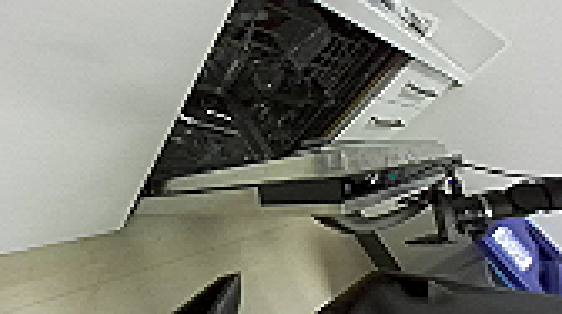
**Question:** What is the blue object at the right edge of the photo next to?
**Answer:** It is next to a black mechanical part that looks like part of a gripper or stand.

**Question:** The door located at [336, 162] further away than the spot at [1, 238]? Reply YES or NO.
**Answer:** NO

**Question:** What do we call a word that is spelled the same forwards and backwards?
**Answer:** It is called a palindrome.

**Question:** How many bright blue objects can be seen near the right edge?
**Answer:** One.

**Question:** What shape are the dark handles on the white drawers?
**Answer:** They are short, narrow bars.

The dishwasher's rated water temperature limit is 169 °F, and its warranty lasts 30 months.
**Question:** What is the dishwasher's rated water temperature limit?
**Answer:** 169 °F

